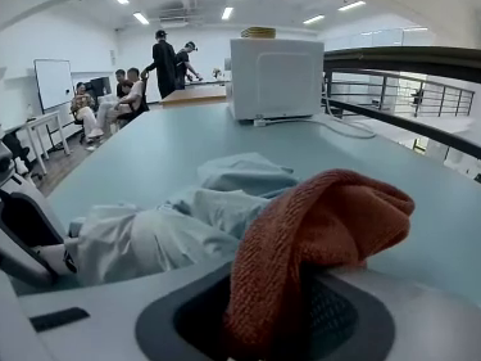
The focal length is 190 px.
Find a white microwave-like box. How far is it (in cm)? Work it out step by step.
Pixel: (276, 79)
Edge pixels: (275, 39), (275, 118)
Size in pixels = 118 − 39 = 79 px
Actual size ≈ 24.6 cm
Depth = focal length × actual size / size in pixels = 190 × 24.6 / 79 = 59.2 cm
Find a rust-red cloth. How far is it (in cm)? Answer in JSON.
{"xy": [304, 252], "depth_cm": 8.5}
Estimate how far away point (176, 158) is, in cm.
39.3
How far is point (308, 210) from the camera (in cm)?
9.3
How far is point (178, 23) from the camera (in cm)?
495.0
